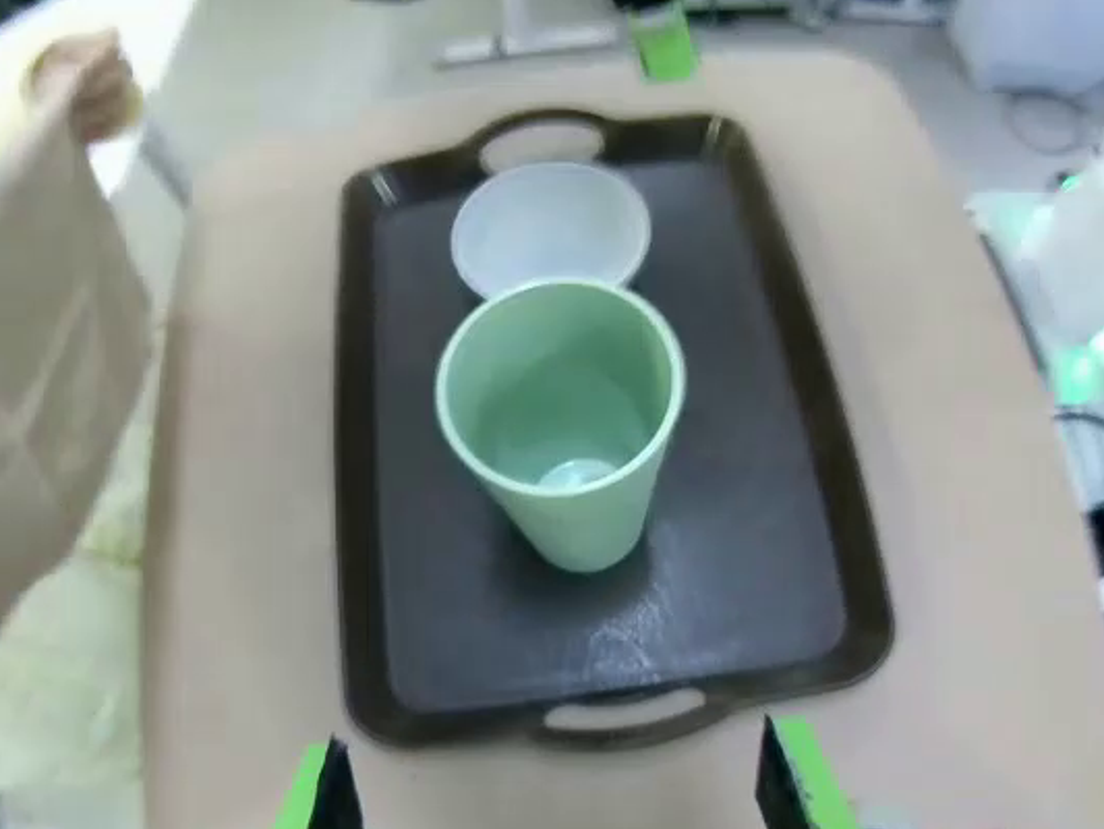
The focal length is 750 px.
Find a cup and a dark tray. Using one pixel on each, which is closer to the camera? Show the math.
Cup: pixel (562, 376), depth ≈ 33.4 cm
Dark tray: pixel (746, 599), depth ≈ 38.6 cm
Depths: 33.4 < 38.6
Closer to the camera: cup
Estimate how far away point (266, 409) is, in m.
0.469
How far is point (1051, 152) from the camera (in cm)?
150.8
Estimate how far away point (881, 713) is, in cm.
35.9
